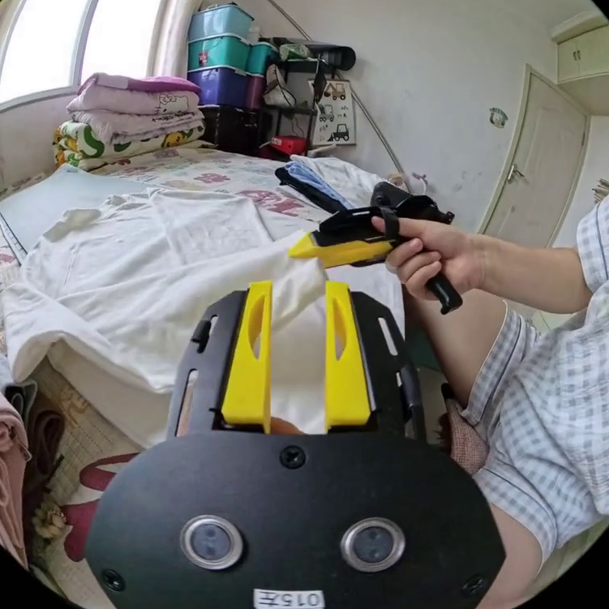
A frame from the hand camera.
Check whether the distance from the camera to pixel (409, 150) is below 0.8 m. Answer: no
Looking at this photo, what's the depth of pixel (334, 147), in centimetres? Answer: Estimated at 207.8 cm.
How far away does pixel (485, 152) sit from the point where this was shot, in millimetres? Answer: It's 1623 mm away.
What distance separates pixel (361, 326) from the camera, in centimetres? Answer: Around 9.4 cm.
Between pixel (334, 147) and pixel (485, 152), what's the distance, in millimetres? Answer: Roughly 1700 mm in a straight line.
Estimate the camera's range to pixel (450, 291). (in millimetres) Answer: 217 mm, roughly.
